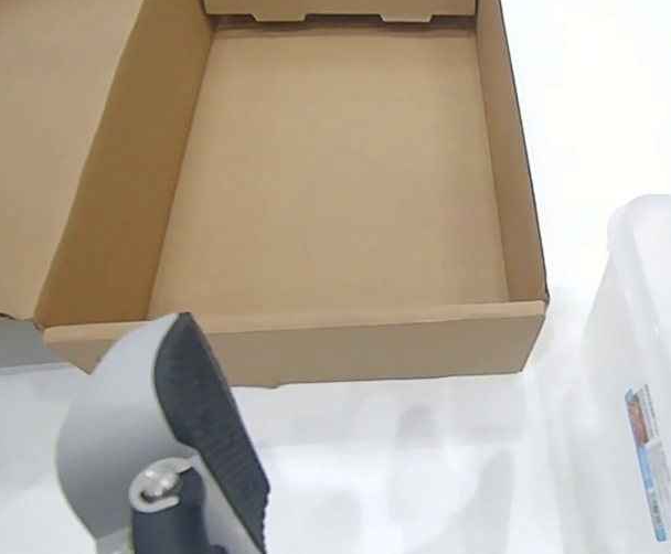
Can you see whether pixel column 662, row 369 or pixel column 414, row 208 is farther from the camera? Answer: pixel column 414, row 208
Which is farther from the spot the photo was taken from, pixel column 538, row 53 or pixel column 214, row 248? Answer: pixel column 538, row 53
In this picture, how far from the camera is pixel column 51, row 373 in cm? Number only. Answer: 31.2
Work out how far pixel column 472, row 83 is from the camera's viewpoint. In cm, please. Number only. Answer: 39.0
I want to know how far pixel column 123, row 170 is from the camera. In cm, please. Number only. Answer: 31.8
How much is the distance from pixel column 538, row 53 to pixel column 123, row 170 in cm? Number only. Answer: 30.7
